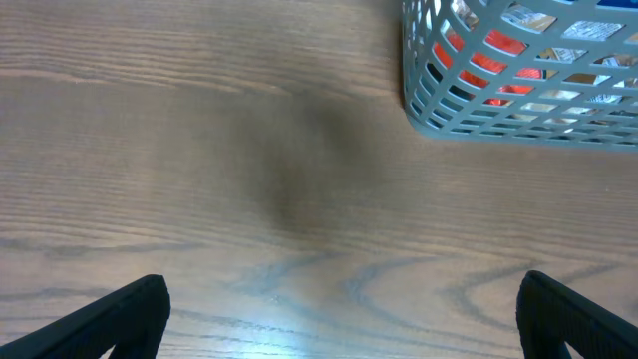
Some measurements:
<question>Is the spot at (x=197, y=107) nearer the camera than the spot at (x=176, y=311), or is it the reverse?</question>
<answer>The spot at (x=176, y=311).</answer>
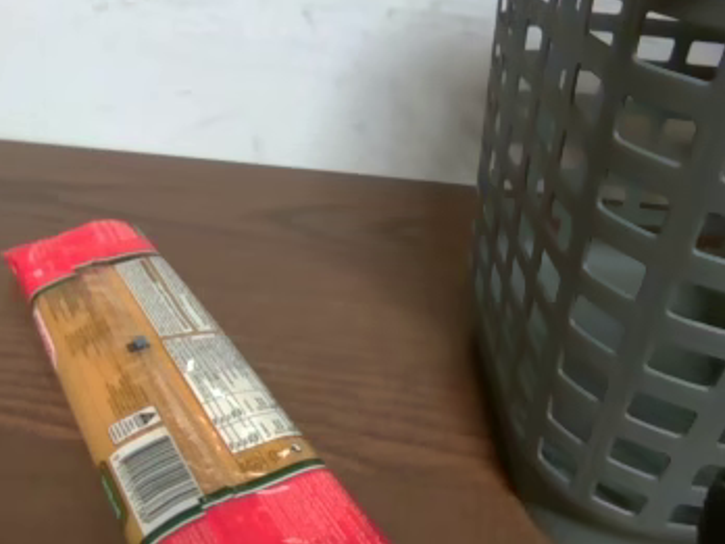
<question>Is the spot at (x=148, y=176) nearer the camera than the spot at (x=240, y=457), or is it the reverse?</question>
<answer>The spot at (x=240, y=457).</answer>
